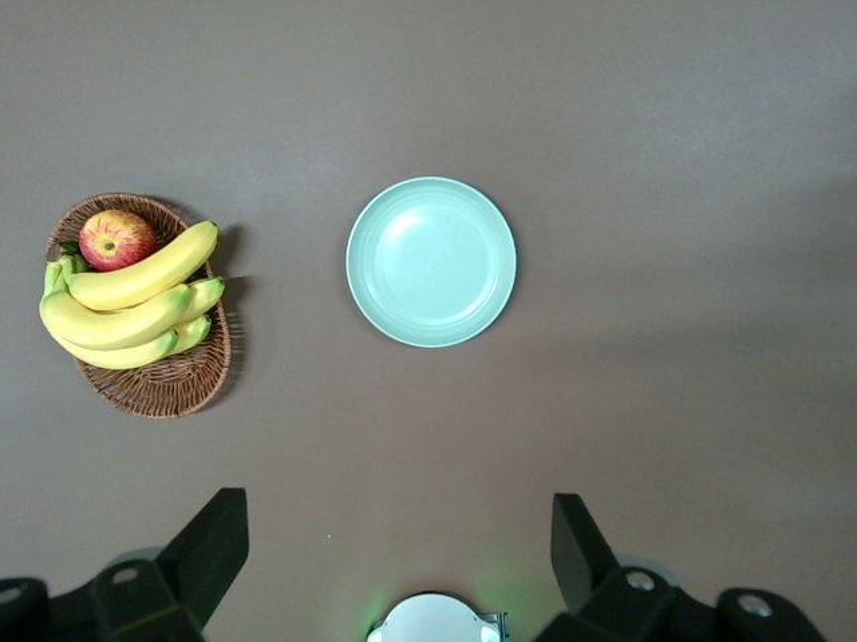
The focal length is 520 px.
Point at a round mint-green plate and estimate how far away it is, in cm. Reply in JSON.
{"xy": [430, 257], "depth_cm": 62.3}
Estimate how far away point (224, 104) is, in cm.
59.7
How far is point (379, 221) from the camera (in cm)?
61.2
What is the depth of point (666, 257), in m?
0.616
